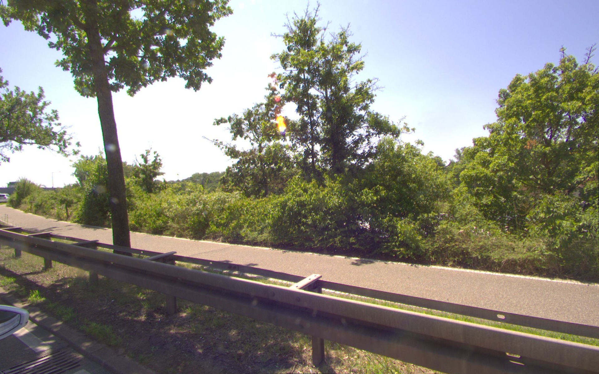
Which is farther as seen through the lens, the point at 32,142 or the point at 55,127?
the point at 55,127

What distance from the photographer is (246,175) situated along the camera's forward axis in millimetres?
15291

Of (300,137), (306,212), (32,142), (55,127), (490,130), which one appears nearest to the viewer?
(306,212)

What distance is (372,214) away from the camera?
623 cm

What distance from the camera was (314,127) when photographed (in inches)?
389

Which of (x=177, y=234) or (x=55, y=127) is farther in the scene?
(x=55, y=127)

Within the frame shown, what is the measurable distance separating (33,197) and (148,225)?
72.7 ft

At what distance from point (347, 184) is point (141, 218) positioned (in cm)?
785

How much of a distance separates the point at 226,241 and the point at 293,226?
2007 millimetres

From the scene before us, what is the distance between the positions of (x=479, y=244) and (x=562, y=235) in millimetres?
1128

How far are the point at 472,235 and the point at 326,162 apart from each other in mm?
5464

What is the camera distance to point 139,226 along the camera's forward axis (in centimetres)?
1075

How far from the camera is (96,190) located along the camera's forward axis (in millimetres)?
13089

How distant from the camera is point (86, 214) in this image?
13394 mm

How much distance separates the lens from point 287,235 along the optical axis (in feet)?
23.4

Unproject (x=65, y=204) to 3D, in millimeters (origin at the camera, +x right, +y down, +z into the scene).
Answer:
(-14757, 715, 19334)

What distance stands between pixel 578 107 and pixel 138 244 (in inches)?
409

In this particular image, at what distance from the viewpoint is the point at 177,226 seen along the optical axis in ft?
31.3

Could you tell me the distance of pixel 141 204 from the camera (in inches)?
518

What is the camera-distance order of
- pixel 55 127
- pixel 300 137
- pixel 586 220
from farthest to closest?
pixel 55 127
pixel 300 137
pixel 586 220

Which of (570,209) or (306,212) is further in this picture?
(306,212)

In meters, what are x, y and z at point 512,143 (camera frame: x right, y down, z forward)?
(4.69, -1.04, 6.75)

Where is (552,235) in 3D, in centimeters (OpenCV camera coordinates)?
(391, 63, 473)
